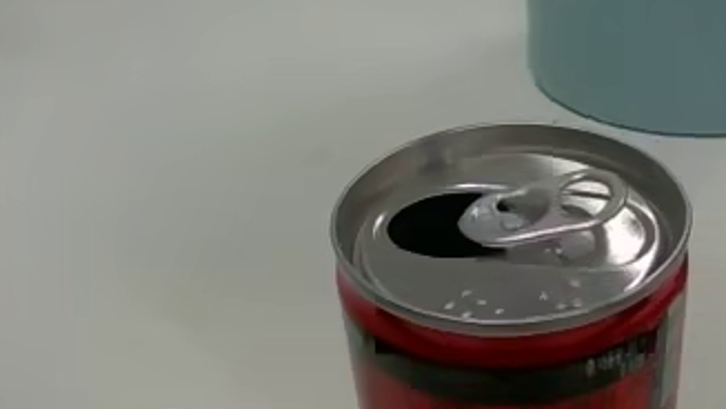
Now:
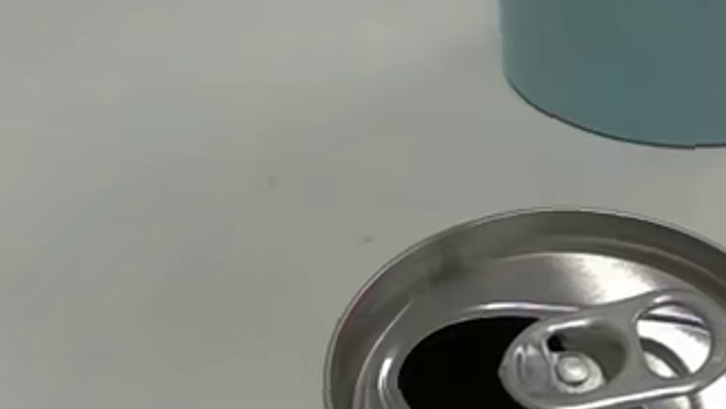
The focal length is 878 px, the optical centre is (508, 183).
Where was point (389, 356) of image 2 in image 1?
[382, 214]
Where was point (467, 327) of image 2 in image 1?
[441, 199]
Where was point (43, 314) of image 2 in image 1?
[117, 263]
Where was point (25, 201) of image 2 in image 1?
[104, 174]
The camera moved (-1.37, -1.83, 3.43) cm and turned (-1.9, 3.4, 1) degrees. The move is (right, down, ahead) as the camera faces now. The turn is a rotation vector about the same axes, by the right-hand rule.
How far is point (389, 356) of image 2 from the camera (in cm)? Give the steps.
Match in image 1: (382, 214)
Lens distortion: small
Corrected for the turn = (382, 214) rotated by (1.9, -3.4, -1) degrees = (329, 188)
Disparity in y = 188 − 356 = -168 px
Pixels from centre = 188 − 183 = 5 px
Depth = (focal length × move down − pixels from centre × move ahead) / disparity = (878 × (-1.83) − 5 × 3.43) / (-168) = (-1606.74 − 17.15) / (-168) = -1623.89 / (-168) = 9.7 cm
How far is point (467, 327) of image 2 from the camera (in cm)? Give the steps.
Match in image 1: (441, 199)
Lens distortion: small
Corrected for the turn = (441, 199) rotated by (1.9, -3.4, -1) degrees = (388, 172)
Disparity in y = 172 − 327 = -155 px
Pixels from centre = 172 − 183 = -11 px
Depth = (focal length × move down − pixels from centre × move ahead) / disparity = (878 × (-1.83) − (-11) × 3.43) / (-155) = (-1606.74 − (-37.73)) / (-155) = -1569.01 / (-155) = 10.1 cm
